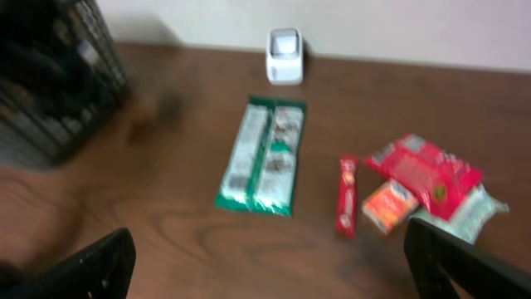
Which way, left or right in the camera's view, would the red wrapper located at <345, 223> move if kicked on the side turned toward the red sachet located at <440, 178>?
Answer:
Left.
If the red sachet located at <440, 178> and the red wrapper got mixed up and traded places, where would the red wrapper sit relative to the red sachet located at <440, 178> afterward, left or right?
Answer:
Right.
